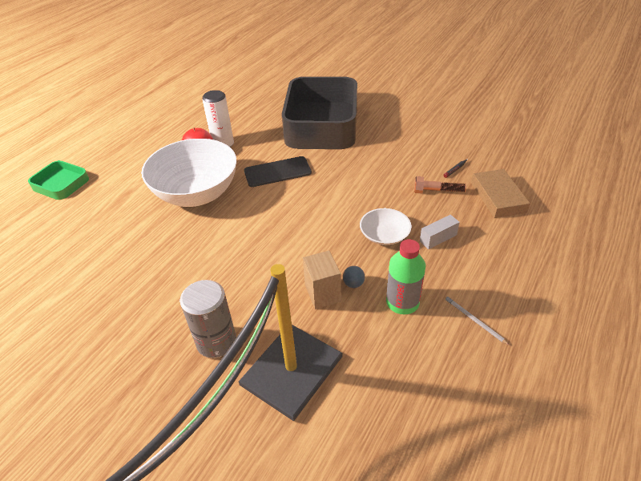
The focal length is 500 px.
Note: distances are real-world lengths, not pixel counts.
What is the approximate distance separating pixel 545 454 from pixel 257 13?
170.1 cm

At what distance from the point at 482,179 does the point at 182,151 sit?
2.174 ft

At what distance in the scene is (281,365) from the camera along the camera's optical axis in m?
0.78

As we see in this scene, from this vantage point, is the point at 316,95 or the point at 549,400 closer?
the point at 549,400

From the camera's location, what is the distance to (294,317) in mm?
863

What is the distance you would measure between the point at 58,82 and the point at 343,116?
877 mm

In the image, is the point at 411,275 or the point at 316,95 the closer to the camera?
the point at 411,275

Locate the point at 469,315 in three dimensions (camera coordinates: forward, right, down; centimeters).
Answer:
(84.4, 25.0, 12.5)

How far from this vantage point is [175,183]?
112.6 cm

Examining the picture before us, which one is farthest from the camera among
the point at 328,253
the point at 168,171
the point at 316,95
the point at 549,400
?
the point at 316,95

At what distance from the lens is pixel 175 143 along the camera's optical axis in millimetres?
1123

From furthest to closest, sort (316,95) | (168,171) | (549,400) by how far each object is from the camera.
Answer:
1. (316,95)
2. (168,171)
3. (549,400)

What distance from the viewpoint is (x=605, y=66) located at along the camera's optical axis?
146.5 cm

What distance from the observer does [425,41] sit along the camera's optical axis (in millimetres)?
1627

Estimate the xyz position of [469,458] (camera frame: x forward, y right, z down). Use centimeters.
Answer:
(68.4, 20.3, 29.5)

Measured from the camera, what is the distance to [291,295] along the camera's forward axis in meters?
0.90

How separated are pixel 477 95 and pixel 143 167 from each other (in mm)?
889

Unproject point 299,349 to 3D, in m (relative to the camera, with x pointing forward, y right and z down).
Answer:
(0.798, -0.034, 0.173)

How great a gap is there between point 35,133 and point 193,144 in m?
0.49

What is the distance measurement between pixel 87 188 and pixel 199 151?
26.6 cm

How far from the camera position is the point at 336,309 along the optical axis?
872mm

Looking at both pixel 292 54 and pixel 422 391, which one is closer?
pixel 422 391

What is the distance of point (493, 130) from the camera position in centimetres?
124.8
